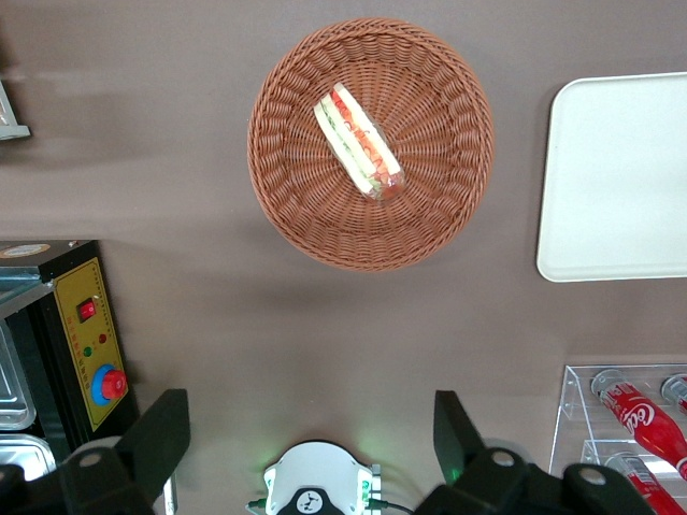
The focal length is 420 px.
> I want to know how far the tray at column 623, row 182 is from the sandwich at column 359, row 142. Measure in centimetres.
Approximately 36.5 cm.
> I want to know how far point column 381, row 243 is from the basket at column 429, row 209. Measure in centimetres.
Approximately 7.9 cm.
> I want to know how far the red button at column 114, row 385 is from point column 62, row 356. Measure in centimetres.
Approximately 10.1 cm.
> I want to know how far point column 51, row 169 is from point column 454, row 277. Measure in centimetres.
Approximately 58.3 cm.
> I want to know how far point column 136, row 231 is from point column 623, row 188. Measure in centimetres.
Approximately 67.3 cm.
